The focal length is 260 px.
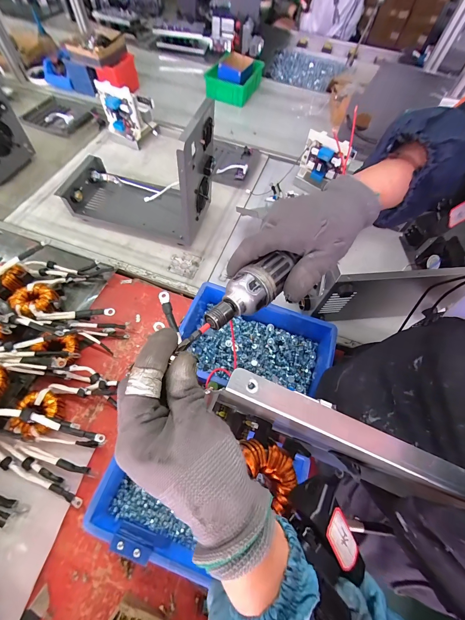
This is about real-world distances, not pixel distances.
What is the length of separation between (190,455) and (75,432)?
40.3 cm

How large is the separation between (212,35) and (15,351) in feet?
5.453

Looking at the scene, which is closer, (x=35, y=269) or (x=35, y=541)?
(x=35, y=541)

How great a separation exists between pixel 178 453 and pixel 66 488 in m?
0.453

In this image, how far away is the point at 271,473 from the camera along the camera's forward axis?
24.9 cm

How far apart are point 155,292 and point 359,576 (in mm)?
589

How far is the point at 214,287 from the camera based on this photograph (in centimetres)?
56.4

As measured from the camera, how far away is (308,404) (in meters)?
0.151

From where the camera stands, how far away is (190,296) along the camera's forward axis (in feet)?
2.126

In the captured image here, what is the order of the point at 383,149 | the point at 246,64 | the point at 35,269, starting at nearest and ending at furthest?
1. the point at 383,149
2. the point at 35,269
3. the point at 246,64

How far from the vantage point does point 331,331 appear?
0.532 metres

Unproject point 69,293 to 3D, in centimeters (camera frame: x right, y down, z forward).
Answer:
(-39.5, -4.0, 62.3)

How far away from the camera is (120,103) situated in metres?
0.796

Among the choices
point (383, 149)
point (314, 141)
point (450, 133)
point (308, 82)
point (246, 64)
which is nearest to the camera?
point (450, 133)

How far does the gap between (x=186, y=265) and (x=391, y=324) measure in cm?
53.5

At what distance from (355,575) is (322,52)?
2710 millimetres

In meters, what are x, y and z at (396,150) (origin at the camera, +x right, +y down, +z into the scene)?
(0.168, -0.164, 0.265)

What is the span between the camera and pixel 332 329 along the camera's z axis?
530 millimetres

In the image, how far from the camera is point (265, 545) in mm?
149

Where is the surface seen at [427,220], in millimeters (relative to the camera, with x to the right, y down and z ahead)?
(250, -115, 330)

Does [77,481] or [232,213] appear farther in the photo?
[232,213]

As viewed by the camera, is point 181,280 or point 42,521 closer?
point 42,521

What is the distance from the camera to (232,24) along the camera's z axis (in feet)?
4.056
